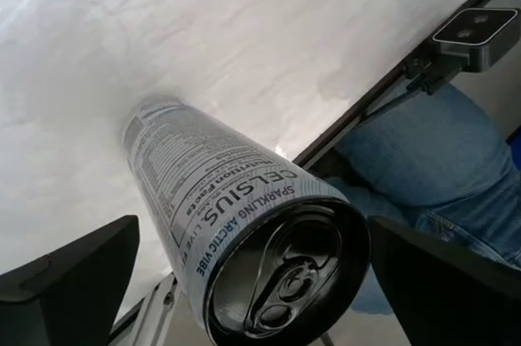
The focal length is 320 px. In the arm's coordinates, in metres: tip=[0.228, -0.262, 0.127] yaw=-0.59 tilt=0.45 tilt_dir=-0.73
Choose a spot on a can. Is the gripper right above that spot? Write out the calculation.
Can: at (262, 230)
Going straight down, the gripper lands at: (249, 228)
Offset right in the picture ≈ -0.010 m (as if seen from straight overhead; perspective puts the point's pixel right of the landing spot)
Offset up in the picture ≈ 0.015 m
Picture right, in the arm's axes = (cos(yaw), sin(yaw)) = (cos(-0.59), sin(-0.59)) = (0.831, -0.556)
Picture up, in the arm's axes = (-sin(yaw), cos(yaw)) = (0.556, 0.831)
Move = offset right * picture right + offset up * picture up = -0.010 * (0.831, -0.556) + 0.015 * (0.556, 0.831) = (0.000, 0.018) m
Target = tip + move = (0.228, -0.262) + (0.000, 0.018) = (0.228, -0.244) m
Distance to move = sqrt(0.000^2 + 0.018^2) = 0.018 m
Lined up (within 0.02 m)? 0.018 < 0.02, so yes
